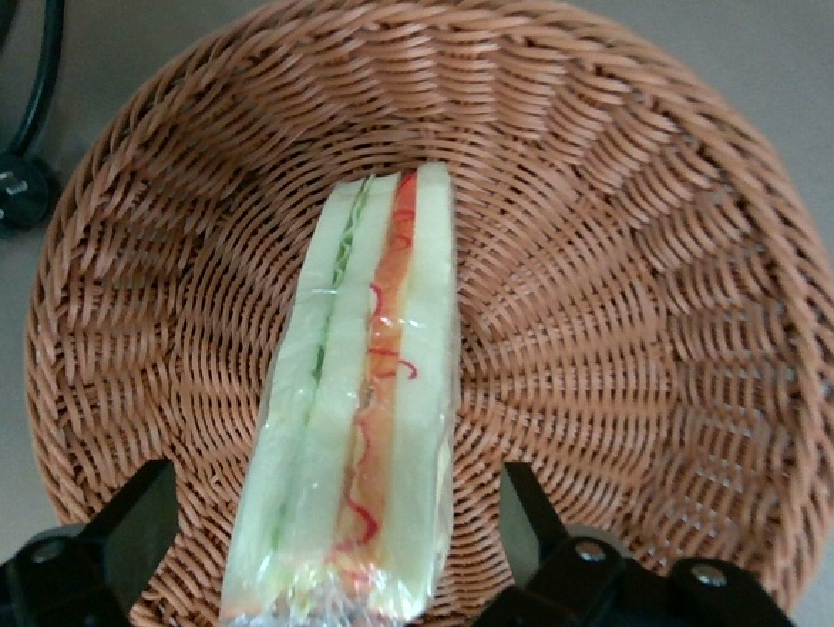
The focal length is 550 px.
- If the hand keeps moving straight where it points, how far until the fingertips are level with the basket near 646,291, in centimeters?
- 6.2cm
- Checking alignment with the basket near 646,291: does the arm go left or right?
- right
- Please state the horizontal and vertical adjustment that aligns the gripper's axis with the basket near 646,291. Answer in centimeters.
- right: 11.7cm, up: 4.3cm
